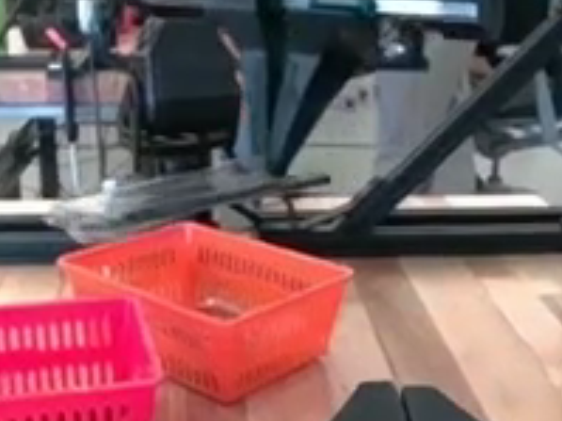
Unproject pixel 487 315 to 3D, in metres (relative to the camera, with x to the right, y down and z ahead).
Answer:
(0.161, 0.082, 0.702)

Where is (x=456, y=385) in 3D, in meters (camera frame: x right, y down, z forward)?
(0.114, 0.114, 0.581)

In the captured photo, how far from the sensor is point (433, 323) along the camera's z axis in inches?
26.86

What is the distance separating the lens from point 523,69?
31.34 inches

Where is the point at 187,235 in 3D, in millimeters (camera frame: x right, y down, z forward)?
(-72, 21, 719)

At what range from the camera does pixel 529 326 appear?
677mm

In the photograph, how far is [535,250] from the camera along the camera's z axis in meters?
0.845

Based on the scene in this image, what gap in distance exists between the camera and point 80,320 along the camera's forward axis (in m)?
0.561

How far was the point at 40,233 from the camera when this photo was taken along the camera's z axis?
33.22 inches

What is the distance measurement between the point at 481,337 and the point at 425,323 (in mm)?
45

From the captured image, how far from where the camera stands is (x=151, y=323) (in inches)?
22.35

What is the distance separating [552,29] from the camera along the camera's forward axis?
78.9 centimetres

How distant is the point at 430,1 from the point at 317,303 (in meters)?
0.241

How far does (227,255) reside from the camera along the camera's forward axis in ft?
2.281
